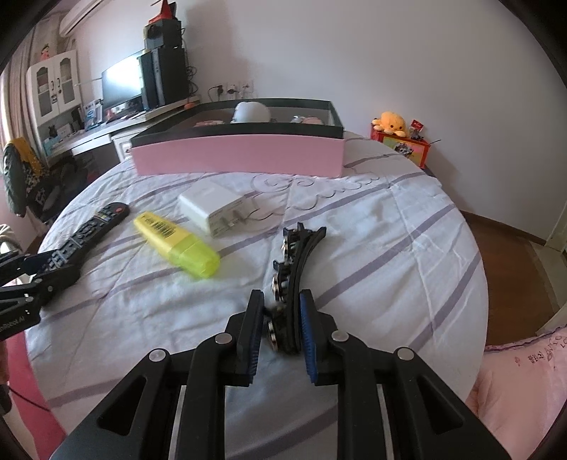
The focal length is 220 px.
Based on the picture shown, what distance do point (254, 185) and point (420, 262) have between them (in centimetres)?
16.8

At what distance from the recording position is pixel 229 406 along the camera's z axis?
77mm

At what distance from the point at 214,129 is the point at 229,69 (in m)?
1.229

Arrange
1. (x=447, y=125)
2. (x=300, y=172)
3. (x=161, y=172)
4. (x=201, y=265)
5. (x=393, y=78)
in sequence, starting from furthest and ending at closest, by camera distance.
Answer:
(x=447, y=125) > (x=393, y=78) > (x=161, y=172) > (x=300, y=172) > (x=201, y=265)

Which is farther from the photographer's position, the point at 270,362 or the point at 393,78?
the point at 393,78

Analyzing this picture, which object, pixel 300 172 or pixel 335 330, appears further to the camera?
pixel 300 172

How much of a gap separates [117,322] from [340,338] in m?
0.130

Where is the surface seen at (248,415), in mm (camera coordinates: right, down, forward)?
(-13, 76, 74)

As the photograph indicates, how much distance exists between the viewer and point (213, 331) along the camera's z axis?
0.349 ft

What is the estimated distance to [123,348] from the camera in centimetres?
9.2

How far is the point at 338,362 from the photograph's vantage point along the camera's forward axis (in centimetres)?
6.6

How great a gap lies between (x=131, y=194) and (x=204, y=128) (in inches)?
4.66

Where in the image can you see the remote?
(85, 230)

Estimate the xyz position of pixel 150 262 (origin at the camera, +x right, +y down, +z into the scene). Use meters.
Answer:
(-0.095, 0.015, 0.142)

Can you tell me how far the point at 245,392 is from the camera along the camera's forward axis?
8.2cm

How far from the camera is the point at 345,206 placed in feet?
0.604

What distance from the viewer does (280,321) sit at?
0.341 feet

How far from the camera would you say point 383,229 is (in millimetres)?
161

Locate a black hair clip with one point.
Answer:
(299,248)
